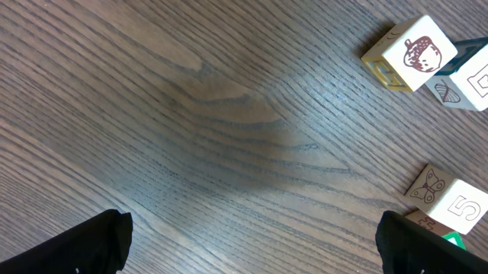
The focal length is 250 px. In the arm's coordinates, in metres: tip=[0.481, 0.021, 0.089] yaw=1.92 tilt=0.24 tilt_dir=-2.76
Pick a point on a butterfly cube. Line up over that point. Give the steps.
Butterfly cube: at (451, 201)
Where the gripper would land: (245, 156)
Offset right in the image ≈ 0.134 m
Offset up in the image ≈ -0.019 m
Image right, in the arm's axes = (cos(yaw), sin(yaw)) = (cos(1.92), sin(1.92)) = (-0.342, 0.940)
Image up, in the arm's axes = (-sin(yaw), cos(yaw)) = (-0.940, -0.342)
Move = offset right × image right + offset up × image up = 0.134 × (-0.342, 0.940) + (-0.019) × (-0.940, -0.342) = (-0.028, 0.132) m
Target = tip + move = (0.481, 0.021) + (-0.028, 0.132) = (0.453, 0.153) m
Distance to move = √((-0.028)² + 0.132²) = 0.135 m
Already lined up (within 0.02 m)? 0.135 ≥ 0.02, so no
